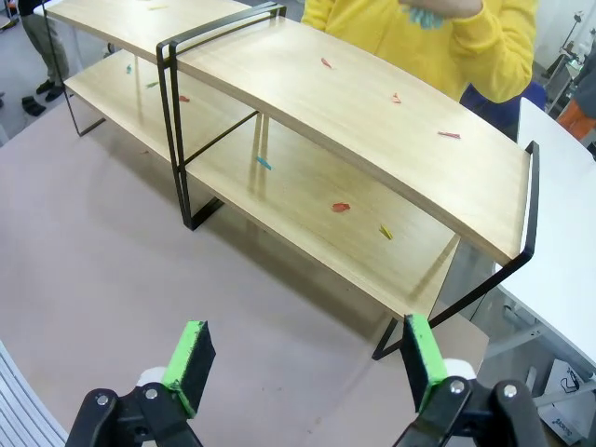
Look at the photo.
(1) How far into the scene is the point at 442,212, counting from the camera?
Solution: Maybe 26.6 centimeters.
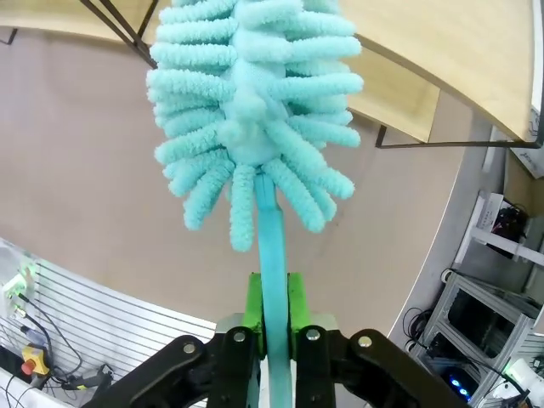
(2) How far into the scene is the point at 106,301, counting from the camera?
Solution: Maybe 69.3 centimeters.
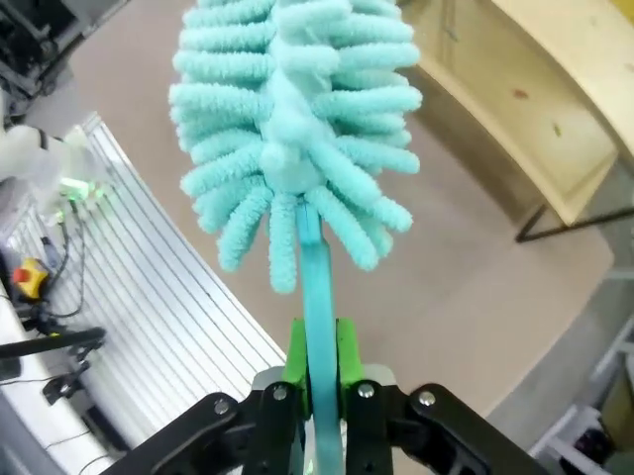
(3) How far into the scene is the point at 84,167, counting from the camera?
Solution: Maybe 73.8 centimeters.
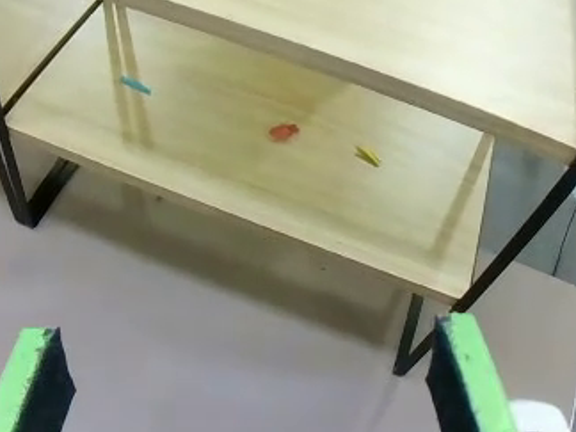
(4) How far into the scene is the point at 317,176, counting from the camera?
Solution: Maybe 51.3 centimeters.
